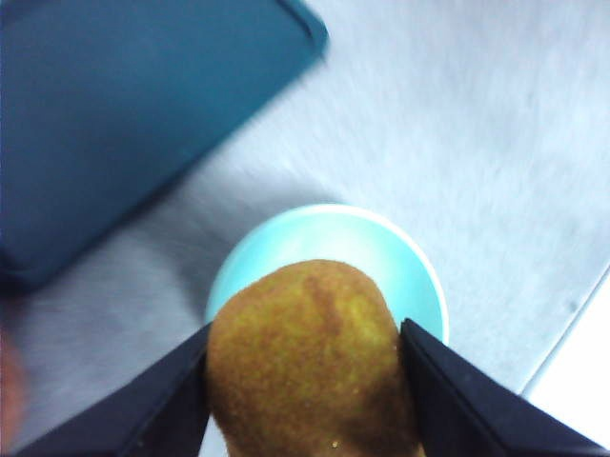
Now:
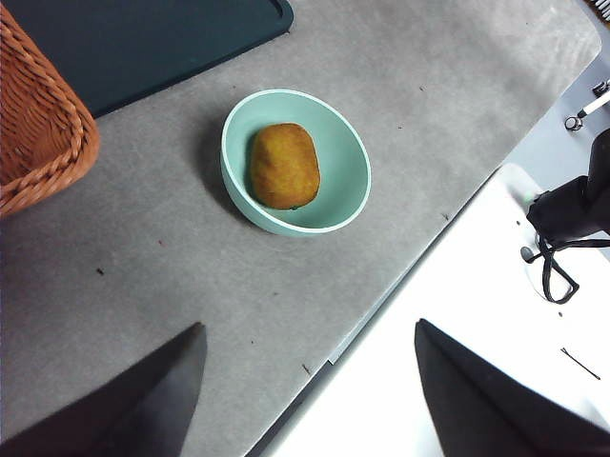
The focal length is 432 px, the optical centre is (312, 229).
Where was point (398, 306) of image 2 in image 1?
out of view
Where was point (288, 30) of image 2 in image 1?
[320, 54]
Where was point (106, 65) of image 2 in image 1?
[68, 190]
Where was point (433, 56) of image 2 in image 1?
[548, 32]
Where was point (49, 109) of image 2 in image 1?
out of view
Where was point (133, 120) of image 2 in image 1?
[111, 262]
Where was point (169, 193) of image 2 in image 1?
hidden
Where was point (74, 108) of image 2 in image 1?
out of view
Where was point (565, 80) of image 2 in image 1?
out of view
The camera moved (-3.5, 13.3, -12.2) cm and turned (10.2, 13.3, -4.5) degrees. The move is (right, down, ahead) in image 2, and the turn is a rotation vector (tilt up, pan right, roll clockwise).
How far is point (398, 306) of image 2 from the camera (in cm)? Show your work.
In image 1: out of view, so can't triangulate
Depth by eye ≈ 37.8 cm
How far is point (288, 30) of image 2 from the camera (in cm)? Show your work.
In image 1: (320, 54)
Lens distortion: small
Corrected for the turn = (320, 54) rotated by (-10.2, -13.3, 4.5) degrees = (231, 133)
Disparity in y = 133 − 30 = 103 px
Pixels from centre = 133 − 229 = -96 px
Depth = (focal length × move down − pixels from centre × move ahead) ÷ disparity = (432 × 13.3 − (-96) × (-12.2)) ÷ 103 = (5745.6 − 1171.2) ÷ 103 = 4574.4 ÷ 103 = 44.4 cm
